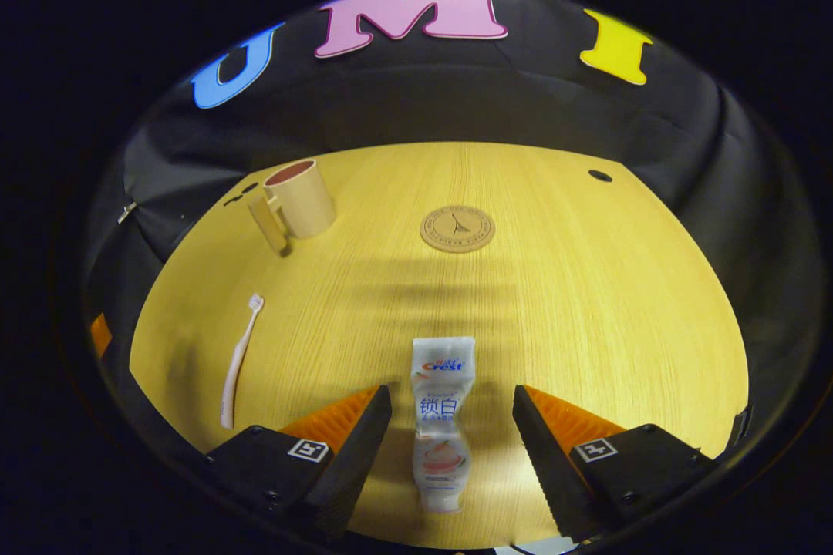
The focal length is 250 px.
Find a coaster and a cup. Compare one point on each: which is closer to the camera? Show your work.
Coaster: pixel (458, 226), depth ≈ 29.6 cm
Cup: pixel (293, 210), depth ≈ 26.0 cm
Compare the depths: 26.0 < 29.6
Closer to the camera: cup
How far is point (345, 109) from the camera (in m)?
0.379
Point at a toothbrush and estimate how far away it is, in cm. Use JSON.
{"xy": [255, 303], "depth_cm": 22.5}
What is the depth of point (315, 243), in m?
0.292
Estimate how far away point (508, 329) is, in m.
0.210
